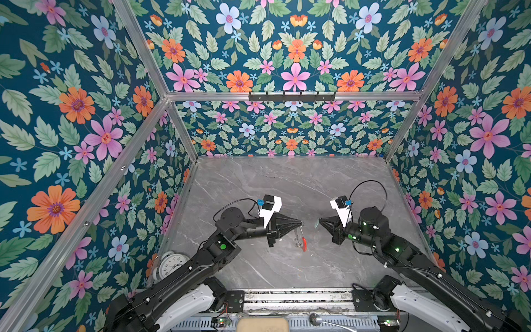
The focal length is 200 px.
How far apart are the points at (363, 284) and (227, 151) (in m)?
0.979
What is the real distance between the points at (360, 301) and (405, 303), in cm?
19.1
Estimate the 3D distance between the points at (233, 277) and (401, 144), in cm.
110.9
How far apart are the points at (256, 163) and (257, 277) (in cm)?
62.6
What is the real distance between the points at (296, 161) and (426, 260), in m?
0.824
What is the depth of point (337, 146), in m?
1.219
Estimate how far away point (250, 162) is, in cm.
121.4
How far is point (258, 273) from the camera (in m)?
0.822
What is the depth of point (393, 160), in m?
1.236
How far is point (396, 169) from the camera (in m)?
1.193
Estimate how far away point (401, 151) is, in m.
1.146
